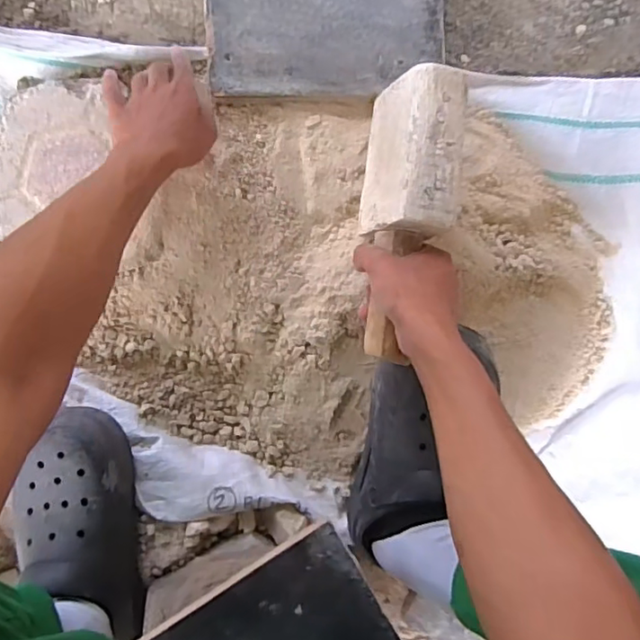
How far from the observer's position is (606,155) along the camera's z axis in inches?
24.20

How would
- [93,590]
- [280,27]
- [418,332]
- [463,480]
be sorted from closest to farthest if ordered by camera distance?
[463,480], [418,332], [93,590], [280,27]

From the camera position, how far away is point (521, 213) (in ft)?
1.972

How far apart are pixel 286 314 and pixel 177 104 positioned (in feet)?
0.761

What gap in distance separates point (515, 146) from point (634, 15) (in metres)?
0.187

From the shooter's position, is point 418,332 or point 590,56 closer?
point 418,332

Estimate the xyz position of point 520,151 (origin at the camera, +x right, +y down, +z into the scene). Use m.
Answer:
(0.215, -0.184, 0.619)

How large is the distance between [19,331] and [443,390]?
0.910 feet

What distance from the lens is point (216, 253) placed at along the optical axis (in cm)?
56.5

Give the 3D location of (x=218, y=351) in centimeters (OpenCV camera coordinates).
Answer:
(-10.9, 3.3, 59.0)

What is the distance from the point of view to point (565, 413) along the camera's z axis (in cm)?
64.3

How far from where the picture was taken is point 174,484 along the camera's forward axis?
578 millimetres

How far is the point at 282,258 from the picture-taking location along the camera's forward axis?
0.577m

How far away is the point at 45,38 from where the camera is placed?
52.7cm

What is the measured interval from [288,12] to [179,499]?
51.4cm

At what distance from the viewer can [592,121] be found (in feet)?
1.998

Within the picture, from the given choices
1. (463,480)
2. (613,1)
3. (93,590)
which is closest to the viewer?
(463,480)

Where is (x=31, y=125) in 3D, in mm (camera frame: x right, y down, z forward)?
(-276, -186, 501)

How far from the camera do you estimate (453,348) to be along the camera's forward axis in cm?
41.1

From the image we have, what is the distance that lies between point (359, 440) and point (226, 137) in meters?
0.351

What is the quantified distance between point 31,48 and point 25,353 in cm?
40.7

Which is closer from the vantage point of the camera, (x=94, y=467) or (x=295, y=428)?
(x=94, y=467)
